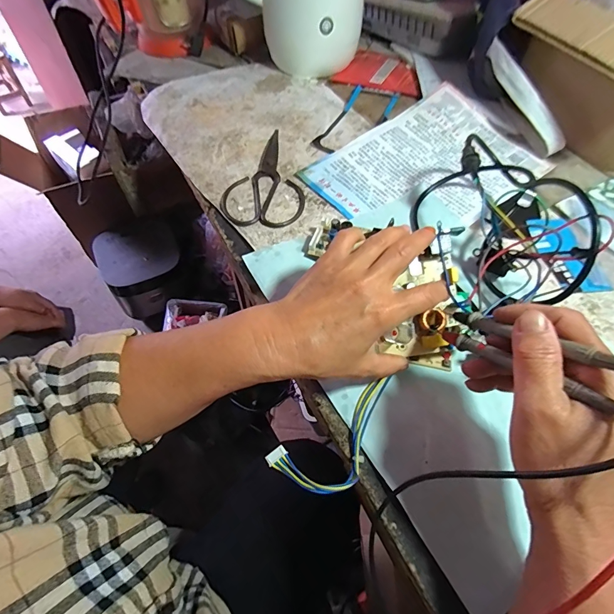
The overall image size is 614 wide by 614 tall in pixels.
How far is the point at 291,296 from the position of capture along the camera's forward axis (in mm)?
282

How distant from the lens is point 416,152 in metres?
0.508

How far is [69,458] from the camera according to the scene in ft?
0.856

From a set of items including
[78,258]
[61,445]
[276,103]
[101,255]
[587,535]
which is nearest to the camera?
[587,535]

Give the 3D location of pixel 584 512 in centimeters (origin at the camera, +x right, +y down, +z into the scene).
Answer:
(13.9, 10.3, 18.4)

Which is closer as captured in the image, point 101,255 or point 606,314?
point 606,314

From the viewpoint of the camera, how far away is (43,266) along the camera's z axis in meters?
1.425

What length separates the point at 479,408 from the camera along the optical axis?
0.314 meters

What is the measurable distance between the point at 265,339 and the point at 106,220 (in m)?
1.164

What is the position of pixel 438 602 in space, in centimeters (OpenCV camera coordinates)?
(8.8, 19.7, 24.5)

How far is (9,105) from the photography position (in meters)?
2.001

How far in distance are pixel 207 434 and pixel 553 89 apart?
1.073 m

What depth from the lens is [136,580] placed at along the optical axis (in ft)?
0.863

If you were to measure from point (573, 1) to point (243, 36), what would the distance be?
0.524m

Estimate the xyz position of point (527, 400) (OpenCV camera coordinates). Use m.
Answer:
(0.119, 0.050, 0.197)

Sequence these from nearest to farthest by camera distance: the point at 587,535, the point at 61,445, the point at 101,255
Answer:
the point at 587,535 → the point at 61,445 → the point at 101,255

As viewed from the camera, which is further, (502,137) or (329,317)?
(502,137)

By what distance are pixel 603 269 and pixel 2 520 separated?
1.803ft

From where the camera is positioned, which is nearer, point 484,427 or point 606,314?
point 484,427

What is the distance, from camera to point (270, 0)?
58.8 cm

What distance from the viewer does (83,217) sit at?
1.159 meters

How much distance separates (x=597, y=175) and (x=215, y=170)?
0.505 m

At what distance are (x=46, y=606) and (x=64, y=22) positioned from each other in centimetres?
116.4
